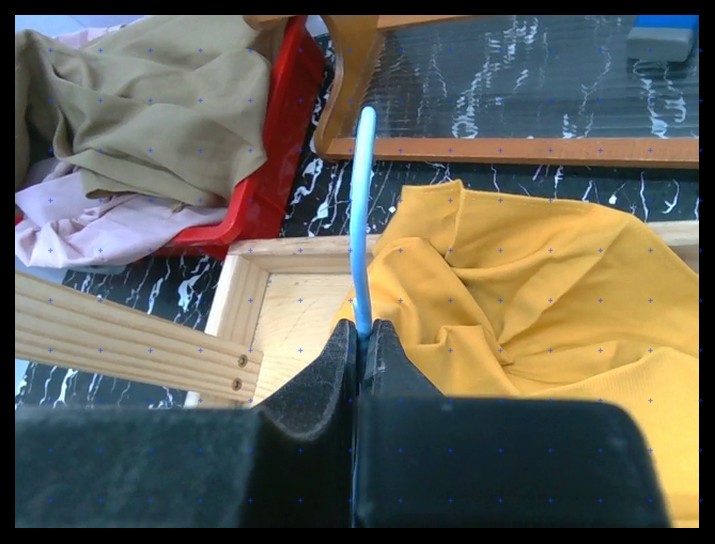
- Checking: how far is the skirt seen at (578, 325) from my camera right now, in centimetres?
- 29.2 cm
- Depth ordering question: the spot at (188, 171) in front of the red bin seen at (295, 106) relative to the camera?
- yep
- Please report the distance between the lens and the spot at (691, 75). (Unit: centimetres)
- 33.9 cm
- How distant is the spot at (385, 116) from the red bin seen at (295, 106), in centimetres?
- 9.9 cm
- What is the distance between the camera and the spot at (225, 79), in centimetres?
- 45.3 cm
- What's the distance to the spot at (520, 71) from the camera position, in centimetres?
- 42.1 cm
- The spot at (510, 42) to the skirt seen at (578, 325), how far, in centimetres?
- 29.7 cm
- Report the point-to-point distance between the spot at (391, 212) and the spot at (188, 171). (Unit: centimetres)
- 18.8 cm
